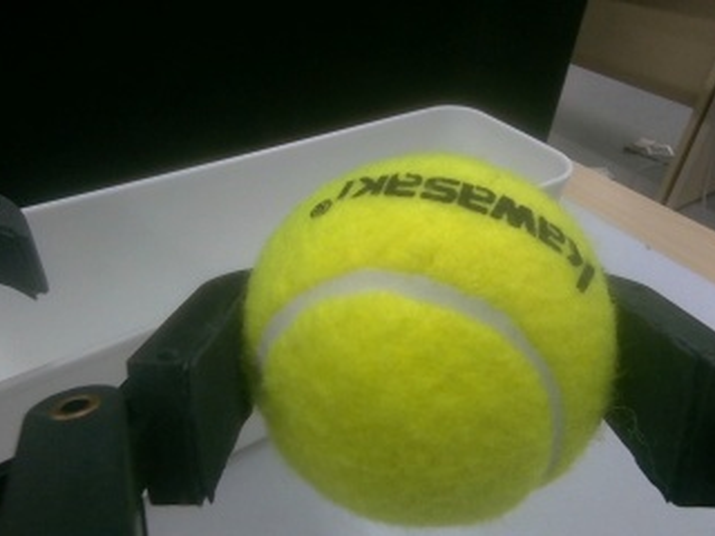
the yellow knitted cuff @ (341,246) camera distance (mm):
yellow knitted cuff not visible
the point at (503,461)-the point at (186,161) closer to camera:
point at (503,461)
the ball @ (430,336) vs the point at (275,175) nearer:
ball @ (430,336)
